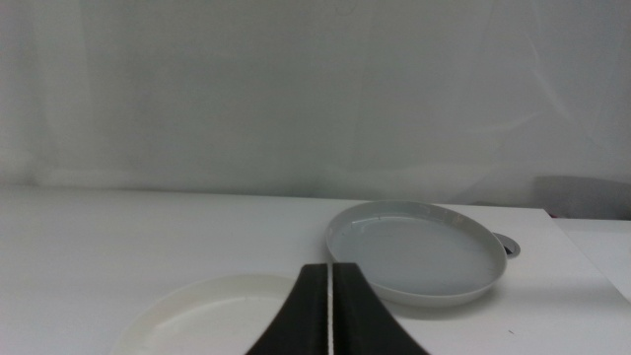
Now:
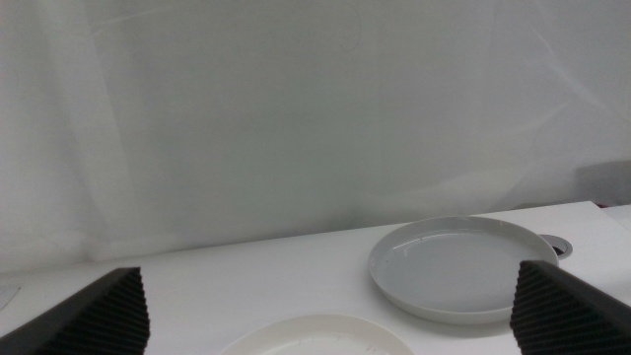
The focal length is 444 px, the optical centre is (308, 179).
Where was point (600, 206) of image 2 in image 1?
[551, 216]
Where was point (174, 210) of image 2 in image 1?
[132, 147]
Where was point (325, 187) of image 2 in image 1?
[294, 152]
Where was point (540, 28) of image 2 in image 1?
[533, 32]
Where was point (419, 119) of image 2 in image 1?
[399, 101]
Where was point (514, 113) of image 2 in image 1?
[490, 112]
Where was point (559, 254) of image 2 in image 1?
[508, 254]
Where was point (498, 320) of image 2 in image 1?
[442, 306]
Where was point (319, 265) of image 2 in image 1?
[276, 228]
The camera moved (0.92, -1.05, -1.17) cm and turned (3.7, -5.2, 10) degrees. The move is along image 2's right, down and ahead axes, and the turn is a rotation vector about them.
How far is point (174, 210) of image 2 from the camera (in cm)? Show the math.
Match in image 1: (132, 147)
Lens distortion: small
With the camera's turn undone = (132, 147) rotated by (-3.7, 5.2, -10) degrees = (177, 203)
Parallax in y = 203 - 210 = -7 px, too small to triangulate
Depth by eye ≈ 61.6 cm
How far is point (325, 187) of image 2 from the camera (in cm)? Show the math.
Match in image 1: (294, 152)
Lens distortion: small
With the camera's turn undone = (294, 152) rotated by (-3.7, 5.2, -10) degrees = (332, 180)
Parallax in x = 332 - 325 = 7 px, too small to triangulate
Depth by eye ≈ 62.2 cm
